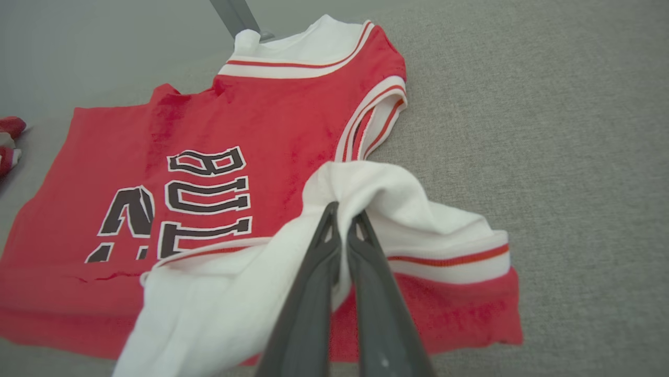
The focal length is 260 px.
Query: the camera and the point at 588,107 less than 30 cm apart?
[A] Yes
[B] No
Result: A
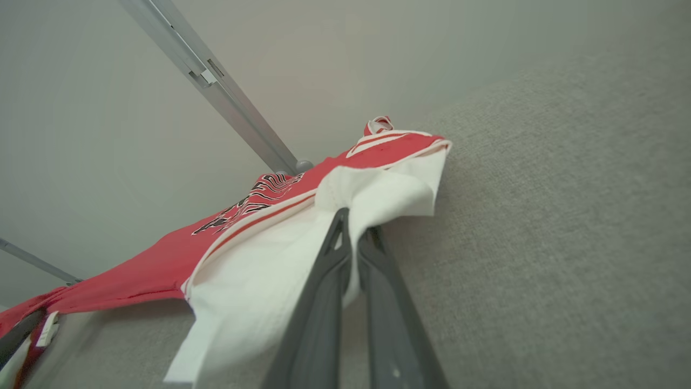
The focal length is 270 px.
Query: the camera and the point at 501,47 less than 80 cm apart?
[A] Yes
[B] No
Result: A
